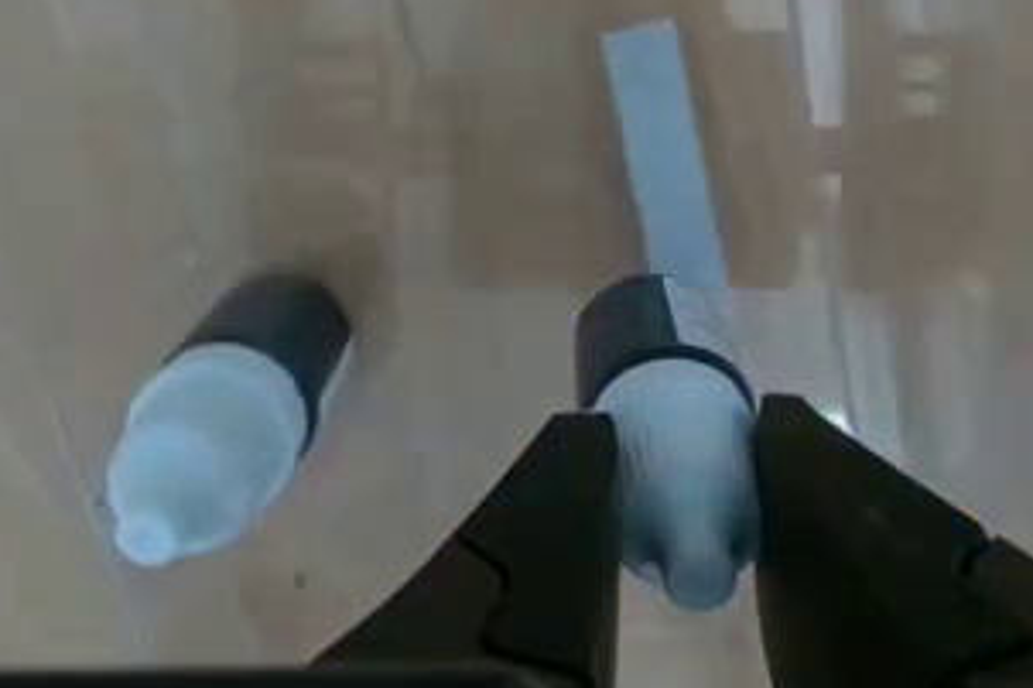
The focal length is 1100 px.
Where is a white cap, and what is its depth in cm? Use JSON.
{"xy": [206, 453], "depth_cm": 12.5}
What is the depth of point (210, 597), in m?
0.166
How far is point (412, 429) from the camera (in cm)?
15.8
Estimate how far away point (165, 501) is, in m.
0.123
